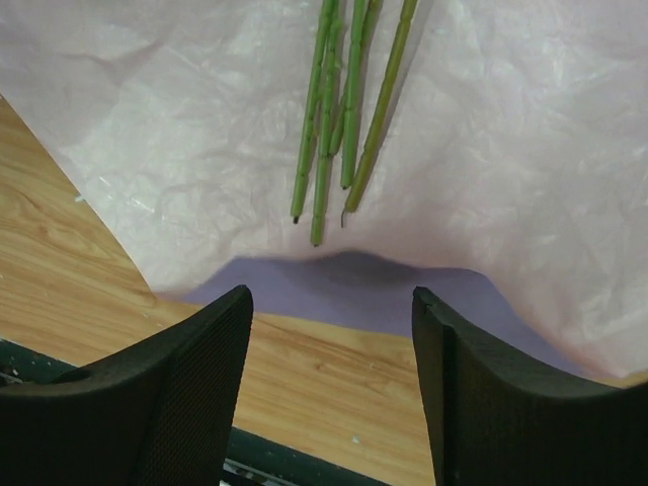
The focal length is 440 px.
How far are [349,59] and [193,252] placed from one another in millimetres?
129

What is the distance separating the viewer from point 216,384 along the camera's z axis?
0.358 feet

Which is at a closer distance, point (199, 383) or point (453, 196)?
point (199, 383)

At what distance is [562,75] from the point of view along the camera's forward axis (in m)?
0.195

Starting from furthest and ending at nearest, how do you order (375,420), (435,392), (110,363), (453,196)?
(375,420) → (453,196) → (435,392) → (110,363)

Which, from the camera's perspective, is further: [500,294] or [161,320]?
[161,320]

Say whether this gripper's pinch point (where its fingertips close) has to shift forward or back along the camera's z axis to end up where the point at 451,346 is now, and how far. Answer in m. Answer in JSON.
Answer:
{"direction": "back", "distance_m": 0.058}

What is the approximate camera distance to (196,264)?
24.1cm

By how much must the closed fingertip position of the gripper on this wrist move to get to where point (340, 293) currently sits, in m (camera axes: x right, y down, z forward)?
(0.006, 0.008, 0.080)

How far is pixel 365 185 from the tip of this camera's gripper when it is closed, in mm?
86

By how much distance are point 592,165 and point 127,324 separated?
0.854 ft

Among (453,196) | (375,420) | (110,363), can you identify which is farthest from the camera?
(375,420)

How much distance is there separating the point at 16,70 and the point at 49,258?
0.103 metres

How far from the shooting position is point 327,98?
0.211 meters

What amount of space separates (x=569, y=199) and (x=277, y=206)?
0.144 m

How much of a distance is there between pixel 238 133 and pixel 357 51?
0.072 meters

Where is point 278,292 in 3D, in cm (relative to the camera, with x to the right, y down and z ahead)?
(-2.4, 2.6, 23.4)

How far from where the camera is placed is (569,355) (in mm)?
212

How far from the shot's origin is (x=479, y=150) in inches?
8.13

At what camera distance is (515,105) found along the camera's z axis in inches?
7.90

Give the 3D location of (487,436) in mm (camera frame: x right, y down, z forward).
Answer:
(26, 30, 67)

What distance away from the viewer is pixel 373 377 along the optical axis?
233 millimetres

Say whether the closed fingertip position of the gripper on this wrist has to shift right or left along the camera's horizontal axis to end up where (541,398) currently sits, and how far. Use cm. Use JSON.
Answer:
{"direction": "right", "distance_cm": 2.3}

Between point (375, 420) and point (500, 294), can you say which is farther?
point (375, 420)

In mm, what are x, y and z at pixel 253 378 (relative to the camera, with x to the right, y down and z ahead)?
(-39, 75, 245)

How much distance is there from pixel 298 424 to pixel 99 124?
0.643 feet

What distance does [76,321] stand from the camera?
0.260 m
